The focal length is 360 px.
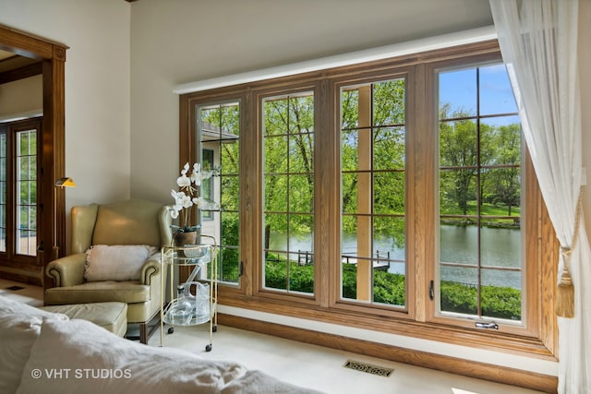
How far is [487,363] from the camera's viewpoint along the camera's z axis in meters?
2.37

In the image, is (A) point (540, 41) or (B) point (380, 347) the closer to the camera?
(A) point (540, 41)

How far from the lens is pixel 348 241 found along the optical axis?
9.71ft

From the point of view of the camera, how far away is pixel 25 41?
10.3 feet

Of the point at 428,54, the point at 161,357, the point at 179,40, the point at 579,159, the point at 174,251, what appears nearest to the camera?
the point at 161,357

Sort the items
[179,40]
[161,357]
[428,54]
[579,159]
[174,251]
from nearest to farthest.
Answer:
[161,357] → [579,159] → [428,54] → [174,251] → [179,40]

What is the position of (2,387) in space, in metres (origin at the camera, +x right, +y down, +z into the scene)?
(-0.80, 0.52, 0.97)

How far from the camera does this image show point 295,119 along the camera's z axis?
10.3ft

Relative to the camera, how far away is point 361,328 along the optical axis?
2.75 meters

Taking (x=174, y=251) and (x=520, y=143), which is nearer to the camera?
(x=520, y=143)

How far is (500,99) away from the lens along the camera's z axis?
7.92ft

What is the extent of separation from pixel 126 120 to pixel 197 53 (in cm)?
117

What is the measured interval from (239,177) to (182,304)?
1.22 meters

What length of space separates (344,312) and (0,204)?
18.3ft

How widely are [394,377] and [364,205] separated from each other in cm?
126

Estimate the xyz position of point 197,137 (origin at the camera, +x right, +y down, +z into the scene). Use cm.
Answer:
(-99, -59, 357)

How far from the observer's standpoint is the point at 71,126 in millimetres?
3508

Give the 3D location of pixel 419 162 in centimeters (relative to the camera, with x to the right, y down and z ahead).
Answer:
(90, -25, 257)

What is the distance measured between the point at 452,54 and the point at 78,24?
351 cm

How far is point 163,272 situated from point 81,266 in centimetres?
69

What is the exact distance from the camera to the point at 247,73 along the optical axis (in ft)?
10.3

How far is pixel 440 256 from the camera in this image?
258 centimetres

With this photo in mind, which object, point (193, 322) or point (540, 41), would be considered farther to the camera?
point (193, 322)
